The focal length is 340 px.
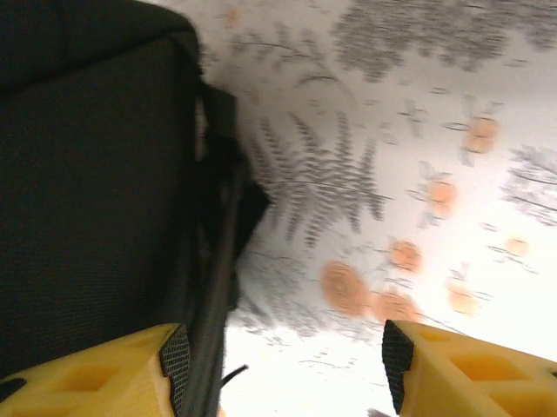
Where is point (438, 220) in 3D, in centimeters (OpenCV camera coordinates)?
(8.4, 0.6, 18.1)

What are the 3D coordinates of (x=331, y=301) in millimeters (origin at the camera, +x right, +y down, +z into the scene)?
(37, 69, 250)

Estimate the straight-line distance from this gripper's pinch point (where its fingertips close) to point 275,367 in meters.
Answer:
0.25

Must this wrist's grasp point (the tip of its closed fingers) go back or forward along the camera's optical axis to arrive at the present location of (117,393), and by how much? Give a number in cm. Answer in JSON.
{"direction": "back", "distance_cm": 3.5}

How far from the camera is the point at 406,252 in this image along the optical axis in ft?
0.65

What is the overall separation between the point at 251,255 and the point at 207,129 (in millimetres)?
118

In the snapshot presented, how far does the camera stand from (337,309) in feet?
0.81

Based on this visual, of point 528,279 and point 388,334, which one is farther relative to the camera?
point 528,279

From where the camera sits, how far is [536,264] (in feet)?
0.50

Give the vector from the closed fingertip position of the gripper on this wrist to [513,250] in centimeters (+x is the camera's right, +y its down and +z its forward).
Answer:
(10.9, -1.6, 6.5)

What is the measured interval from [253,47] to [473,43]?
0.511 feet

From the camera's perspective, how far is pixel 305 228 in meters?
0.25

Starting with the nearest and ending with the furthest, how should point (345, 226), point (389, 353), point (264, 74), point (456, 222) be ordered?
point (389, 353) < point (456, 222) < point (345, 226) < point (264, 74)

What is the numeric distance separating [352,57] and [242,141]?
120 mm

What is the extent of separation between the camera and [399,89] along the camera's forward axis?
18.2 cm

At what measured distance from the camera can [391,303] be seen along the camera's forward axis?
21.3 centimetres

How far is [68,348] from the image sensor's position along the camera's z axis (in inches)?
5.32

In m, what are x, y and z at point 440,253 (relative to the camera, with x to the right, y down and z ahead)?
(0.087, 0.024, 0.184)

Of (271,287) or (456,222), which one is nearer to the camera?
(456,222)

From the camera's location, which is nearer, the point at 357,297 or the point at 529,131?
the point at 529,131

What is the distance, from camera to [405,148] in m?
0.19

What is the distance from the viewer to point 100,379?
0.07 metres

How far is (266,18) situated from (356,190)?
0.14m

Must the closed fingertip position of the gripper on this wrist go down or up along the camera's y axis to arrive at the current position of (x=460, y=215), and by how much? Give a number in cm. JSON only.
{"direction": "up", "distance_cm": 3.2}

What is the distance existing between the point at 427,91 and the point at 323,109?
0.224 ft

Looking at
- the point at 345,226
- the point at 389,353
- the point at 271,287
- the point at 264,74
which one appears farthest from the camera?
the point at 271,287
